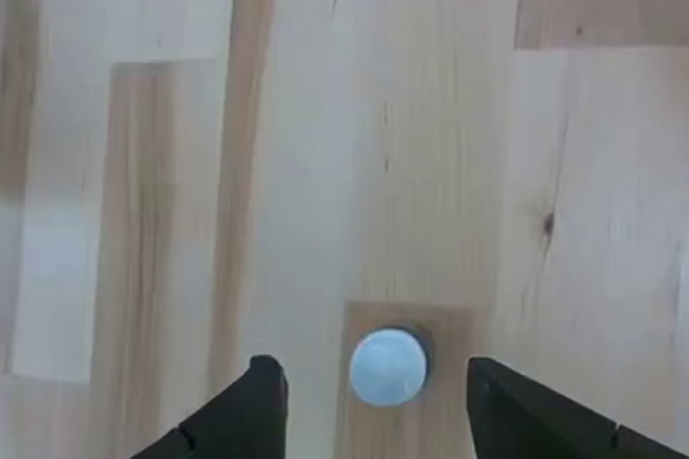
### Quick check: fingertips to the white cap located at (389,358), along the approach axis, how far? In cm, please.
1.2 cm.

